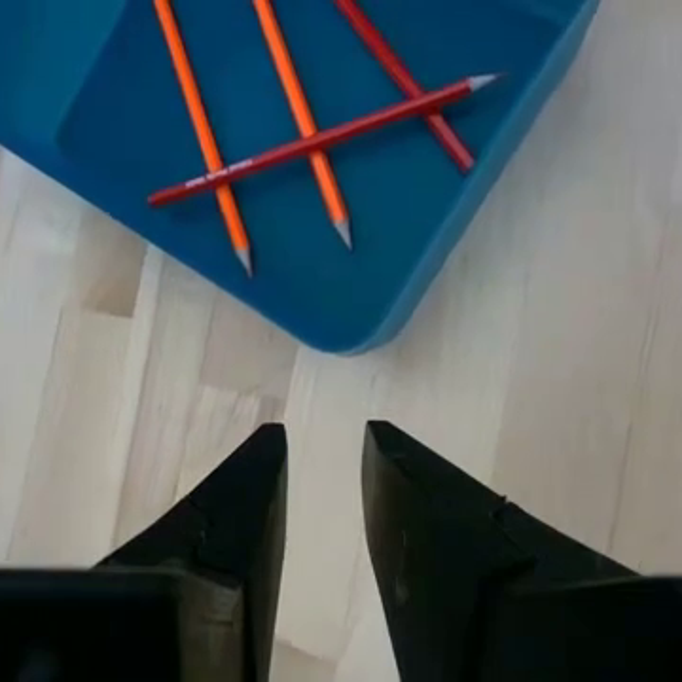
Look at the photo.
Q: Judging by the photo, is the thin red pencil near x=440, y=97 more to the left or more to the right than the blue tray near x=61, y=84?
A: right
Q: Avoiding the thin red pencil near x=440, y=97: gripper up or down in frame?
A: down
Q: which way vertically in the image should the gripper go to back away from the blue tray near x=61, y=84, down or up?
A: down
